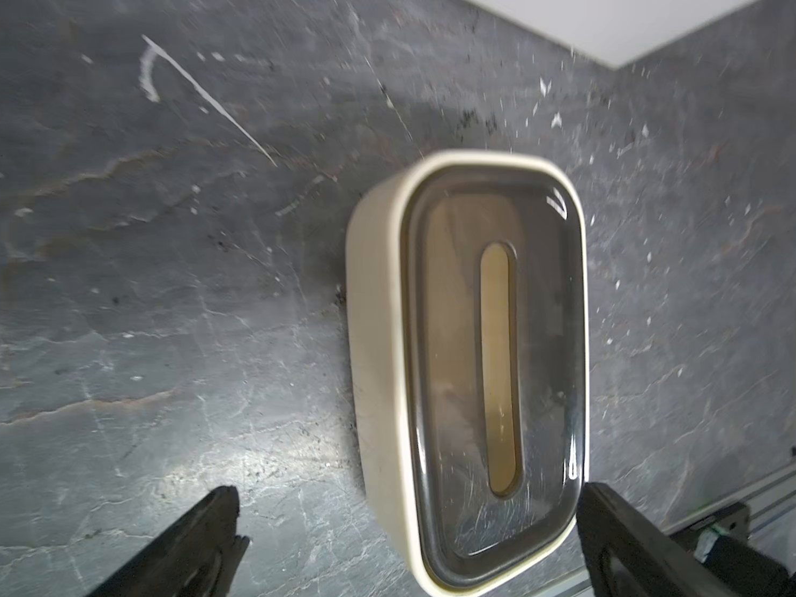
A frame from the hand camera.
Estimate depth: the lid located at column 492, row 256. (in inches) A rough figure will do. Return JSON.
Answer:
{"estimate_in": 7}
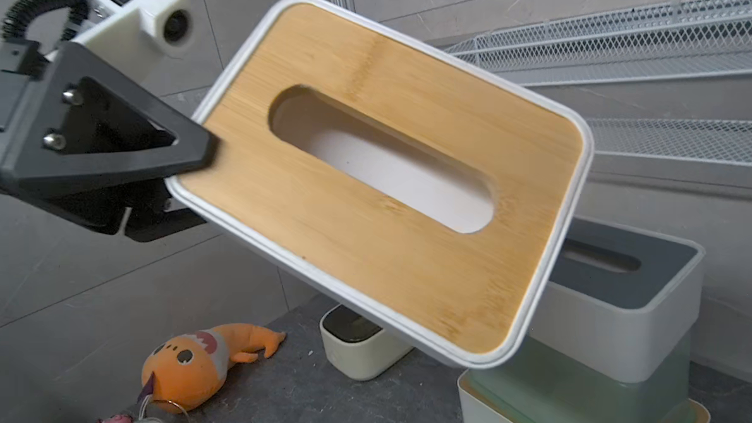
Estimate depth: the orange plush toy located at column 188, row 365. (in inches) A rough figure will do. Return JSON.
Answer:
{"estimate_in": 24}
